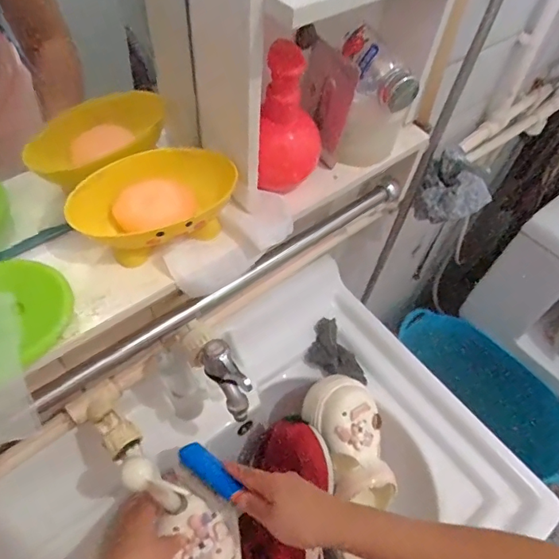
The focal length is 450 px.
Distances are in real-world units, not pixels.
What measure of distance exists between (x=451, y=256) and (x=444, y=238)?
62 millimetres

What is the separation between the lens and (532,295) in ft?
3.657

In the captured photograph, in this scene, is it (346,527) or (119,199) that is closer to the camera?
(119,199)

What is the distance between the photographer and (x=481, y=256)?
121.5 cm

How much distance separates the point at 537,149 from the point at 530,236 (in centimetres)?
19.1

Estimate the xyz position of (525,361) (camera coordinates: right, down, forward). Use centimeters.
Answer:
(65.1, 21.7, 120.1)

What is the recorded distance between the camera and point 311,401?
24.83 inches

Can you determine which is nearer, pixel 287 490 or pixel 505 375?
pixel 287 490

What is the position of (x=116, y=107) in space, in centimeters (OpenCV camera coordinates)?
(-14.4, -15.3, 40.3)

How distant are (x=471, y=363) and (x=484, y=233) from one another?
0.394 meters

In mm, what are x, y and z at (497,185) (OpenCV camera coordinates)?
(524, -227, 1088)

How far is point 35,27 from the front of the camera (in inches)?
27.79

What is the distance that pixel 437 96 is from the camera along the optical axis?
0.589m

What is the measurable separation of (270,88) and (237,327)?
1.284ft

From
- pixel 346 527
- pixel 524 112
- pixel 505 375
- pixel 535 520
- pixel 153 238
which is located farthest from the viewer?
pixel 505 375

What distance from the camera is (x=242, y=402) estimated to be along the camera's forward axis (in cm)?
47.3

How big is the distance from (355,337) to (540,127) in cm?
63.0

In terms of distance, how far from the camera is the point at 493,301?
3.943ft

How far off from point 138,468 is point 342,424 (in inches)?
10.30

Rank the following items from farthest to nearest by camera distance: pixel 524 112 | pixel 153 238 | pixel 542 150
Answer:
pixel 542 150
pixel 524 112
pixel 153 238

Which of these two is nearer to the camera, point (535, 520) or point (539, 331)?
point (535, 520)

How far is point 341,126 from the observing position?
40.7cm

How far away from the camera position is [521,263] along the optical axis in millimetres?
1088
